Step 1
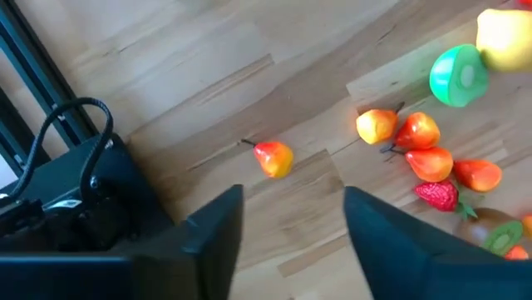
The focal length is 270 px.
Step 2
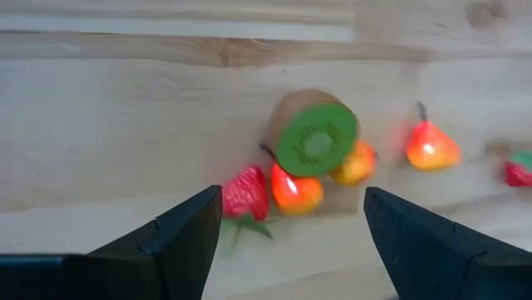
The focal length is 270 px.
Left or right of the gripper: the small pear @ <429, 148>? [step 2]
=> right
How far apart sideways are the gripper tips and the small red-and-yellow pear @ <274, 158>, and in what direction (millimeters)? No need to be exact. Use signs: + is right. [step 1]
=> -5
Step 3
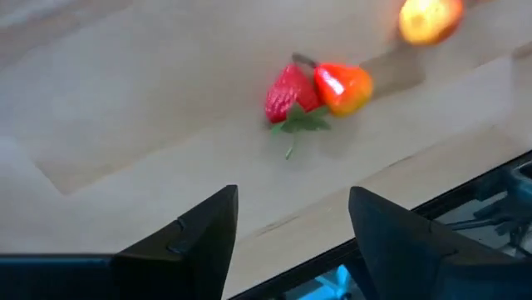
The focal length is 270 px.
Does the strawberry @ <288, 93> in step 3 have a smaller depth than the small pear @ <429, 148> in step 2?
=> Yes
